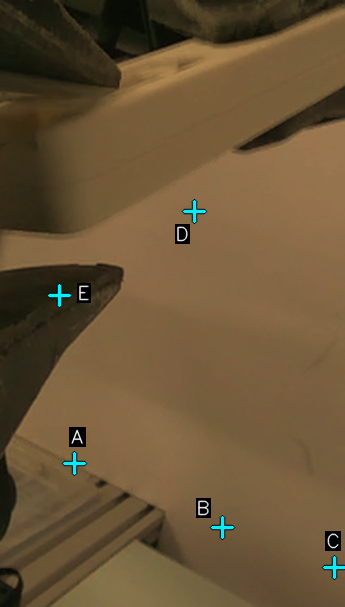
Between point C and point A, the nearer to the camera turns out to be point C.
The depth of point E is 0.109 metres.
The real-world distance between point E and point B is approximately 0.678 metres.
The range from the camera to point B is 0.749 metres.
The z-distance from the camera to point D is 0.731 metres.
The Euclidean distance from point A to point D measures 0.309 metres.
